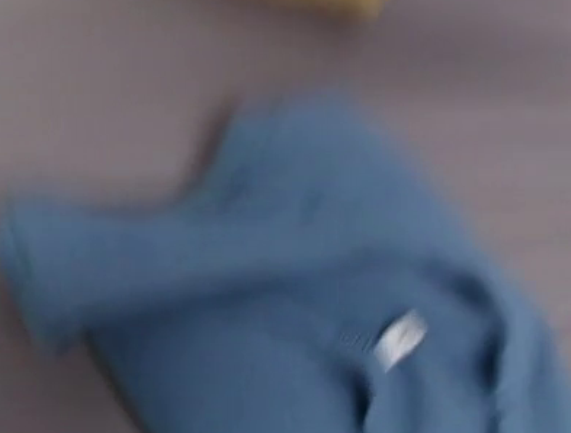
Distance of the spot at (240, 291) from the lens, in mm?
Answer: Maybe 237 millimetres.
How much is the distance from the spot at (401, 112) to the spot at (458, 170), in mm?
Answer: Just about 43 millimetres.
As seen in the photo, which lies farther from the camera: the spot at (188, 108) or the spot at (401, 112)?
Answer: The spot at (401, 112) lies farther out.
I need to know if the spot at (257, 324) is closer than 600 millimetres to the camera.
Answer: Yes
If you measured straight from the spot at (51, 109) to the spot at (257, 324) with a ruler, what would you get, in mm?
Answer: I get 127 millimetres.
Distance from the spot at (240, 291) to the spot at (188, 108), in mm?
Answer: Estimated: 90 millimetres.
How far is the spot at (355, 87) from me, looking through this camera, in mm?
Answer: 318 millimetres from the camera.
